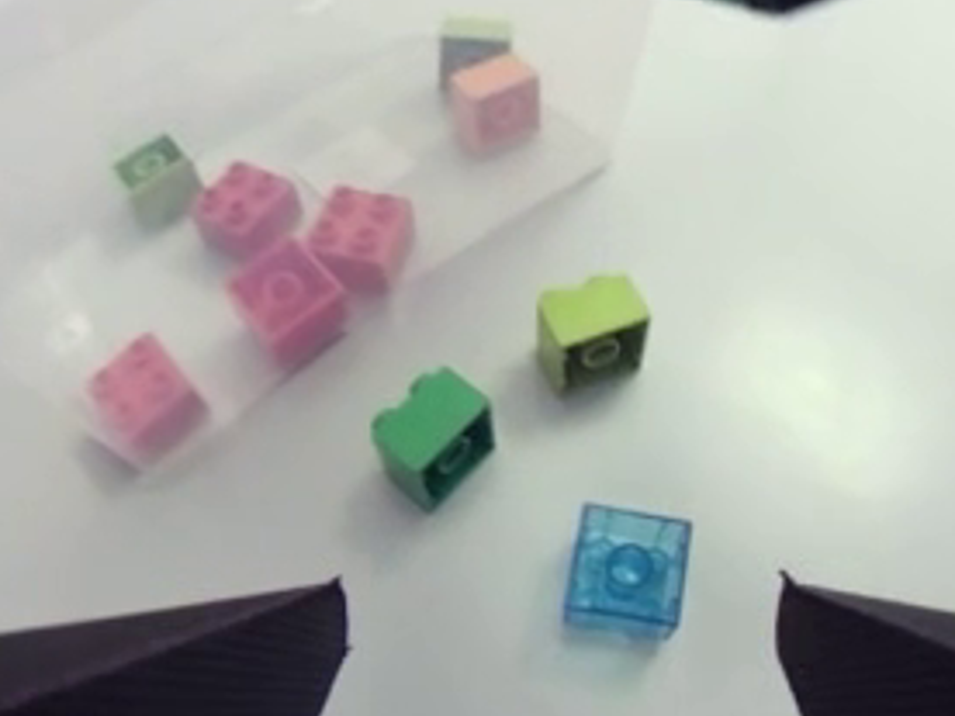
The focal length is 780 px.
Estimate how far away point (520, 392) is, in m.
0.27
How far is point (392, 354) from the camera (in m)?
0.27
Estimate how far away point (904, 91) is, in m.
0.36
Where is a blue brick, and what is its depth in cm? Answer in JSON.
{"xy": [628, 568], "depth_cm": 21.5}
